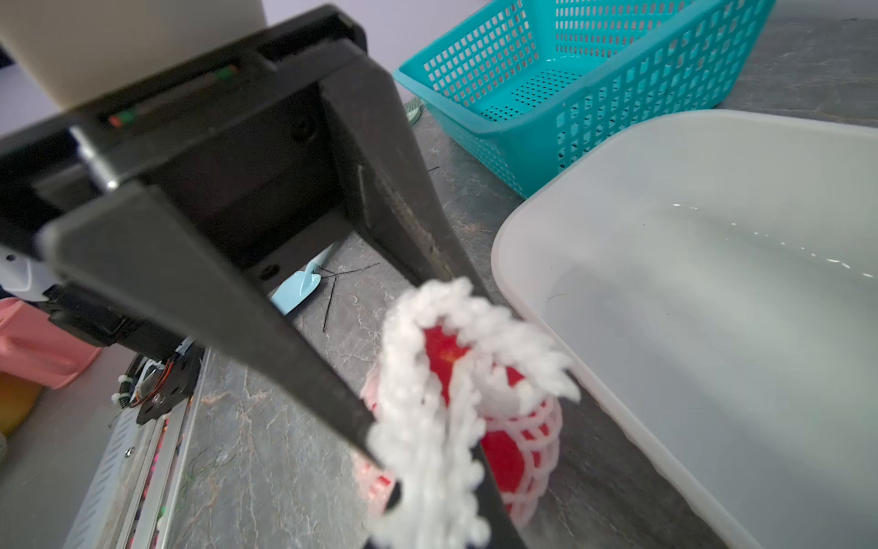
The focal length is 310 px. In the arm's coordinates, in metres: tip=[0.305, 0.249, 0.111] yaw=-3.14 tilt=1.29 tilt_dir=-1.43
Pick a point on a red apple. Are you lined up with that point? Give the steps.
Red apple: pixel (504, 457)
Where the gripper would land if lowered vertically: (442, 442)
Error right in the image ≈ 0.020 m
Error up in the image ≈ -0.008 m
Image right, in the arm's axes = (cos(yaw), sin(yaw)) = (cos(-3.14), sin(-3.14)) = (-1.000, -0.002)
Image up, in the arm's axes = (-sin(yaw), cos(yaw)) = (0.002, -1.000)
Move = error right × image right + error up × image up = 0.020 × (-1.000, -0.002) + (-0.008) × (0.002, -1.000) = (-0.020, 0.008) m
Goal = tip + move = (0.305, 0.249) + (-0.020, 0.008) = (0.285, 0.257) m
Length of the move = √((-0.020)² + 0.008²) = 0.022 m
Lined up (within 0.02 m)? 0.022 ≥ 0.02, so no
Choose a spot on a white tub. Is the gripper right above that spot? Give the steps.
White tub: pixel (713, 285)
Where the gripper would land if lowered vertically: (442, 442)
Error right in the image ≈ 0.128 m
Error up in the image ≈ 0.089 m
Image right, in the arm's axes = (cos(yaw), sin(yaw)) = (cos(-3.14), sin(-3.14)) = (-1.000, -0.002)
Image up, in the arm's axes = (-sin(yaw), cos(yaw)) = (0.002, -1.000)
Move = error right × image right + error up × image up = 0.128 × (-1.000, -0.002) + 0.089 × (0.002, -1.000) = (-0.128, -0.089) m
Goal = tip + move = (0.305, 0.249) + (-0.128, -0.089) = (0.177, 0.160) m
Length of the move = √((-0.128)² + (-0.089)²) = 0.156 m
Lined up (within 0.02 m)? 0.156 ≥ 0.02, so no
